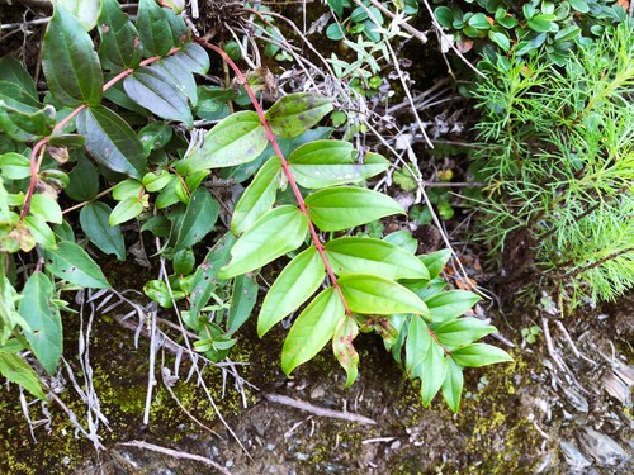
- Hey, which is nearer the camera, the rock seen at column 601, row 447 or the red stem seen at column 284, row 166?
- The red stem
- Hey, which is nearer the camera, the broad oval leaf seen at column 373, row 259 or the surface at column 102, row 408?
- The broad oval leaf seen at column 373, row 259
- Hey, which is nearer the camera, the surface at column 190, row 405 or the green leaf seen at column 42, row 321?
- The green leaf seen at column 42, row 321
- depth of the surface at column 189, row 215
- About 21.4 inches
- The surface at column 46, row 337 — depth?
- About 20.0 inches
